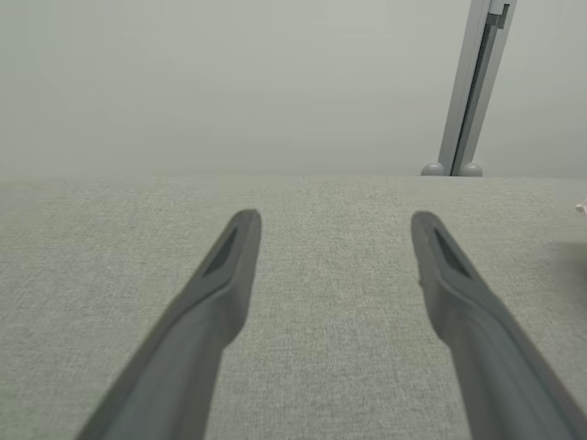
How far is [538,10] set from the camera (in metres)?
0.51

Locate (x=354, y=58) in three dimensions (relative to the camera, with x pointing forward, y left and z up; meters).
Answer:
(0.570, -0.090, 0.241)

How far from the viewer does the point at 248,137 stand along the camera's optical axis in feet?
2.13

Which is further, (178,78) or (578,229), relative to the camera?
(178,78)

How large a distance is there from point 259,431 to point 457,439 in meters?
0.08

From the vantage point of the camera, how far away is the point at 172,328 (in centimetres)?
7.4

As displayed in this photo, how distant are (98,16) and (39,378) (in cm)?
52.4

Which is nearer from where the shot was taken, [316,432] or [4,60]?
[316,432]

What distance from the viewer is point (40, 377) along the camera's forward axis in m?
0.20

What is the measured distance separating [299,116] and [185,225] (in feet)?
1.22

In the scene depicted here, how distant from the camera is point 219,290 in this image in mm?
81

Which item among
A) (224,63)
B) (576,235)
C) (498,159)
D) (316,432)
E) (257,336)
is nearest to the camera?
(316,432)

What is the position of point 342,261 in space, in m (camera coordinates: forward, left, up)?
(0.260, -0.033, -0.028)

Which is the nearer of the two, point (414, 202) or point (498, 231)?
point (498, 231)

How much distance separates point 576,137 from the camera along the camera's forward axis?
622mm

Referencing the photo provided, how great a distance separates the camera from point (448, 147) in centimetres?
64.9

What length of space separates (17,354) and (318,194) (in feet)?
0.73

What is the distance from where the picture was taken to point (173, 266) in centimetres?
26.3

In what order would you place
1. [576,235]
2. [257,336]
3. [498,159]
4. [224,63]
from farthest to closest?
[498,159], [224,63], [576,235], [257,336]

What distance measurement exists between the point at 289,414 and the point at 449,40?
560 millimetres

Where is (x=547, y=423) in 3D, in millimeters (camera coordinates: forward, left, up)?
(52, -36, -29)

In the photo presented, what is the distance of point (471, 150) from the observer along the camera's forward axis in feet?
2.13

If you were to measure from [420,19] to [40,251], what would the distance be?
1.737 feet
